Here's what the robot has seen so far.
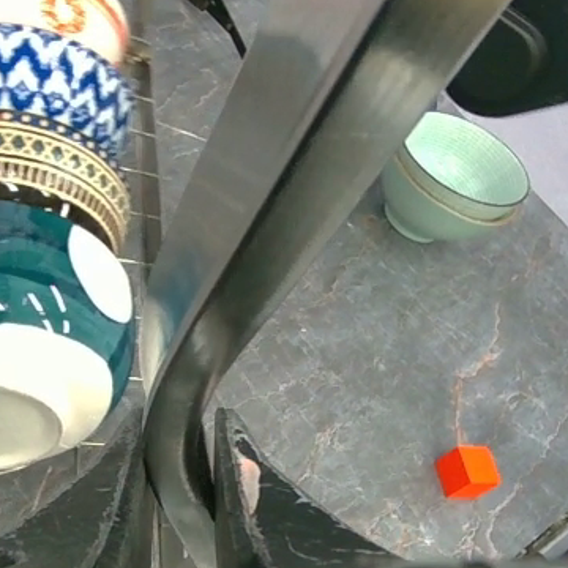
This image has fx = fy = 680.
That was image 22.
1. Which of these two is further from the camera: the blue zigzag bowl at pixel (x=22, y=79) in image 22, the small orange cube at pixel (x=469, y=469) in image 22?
The small orange cube
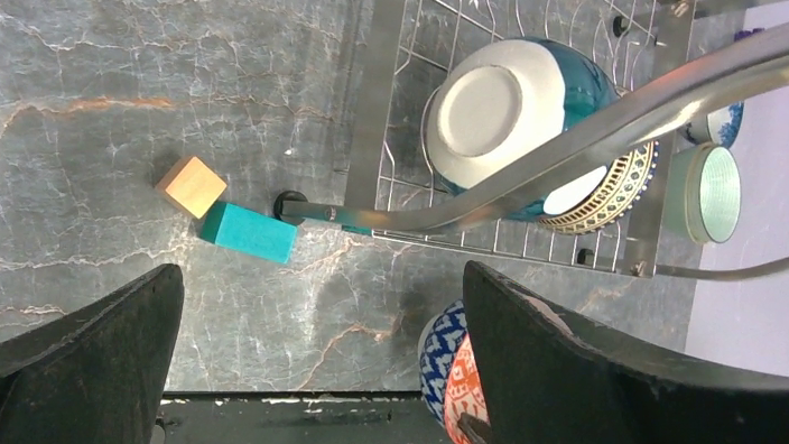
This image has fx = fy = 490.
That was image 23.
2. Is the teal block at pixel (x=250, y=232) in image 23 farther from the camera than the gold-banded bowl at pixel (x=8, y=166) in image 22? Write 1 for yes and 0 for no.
1
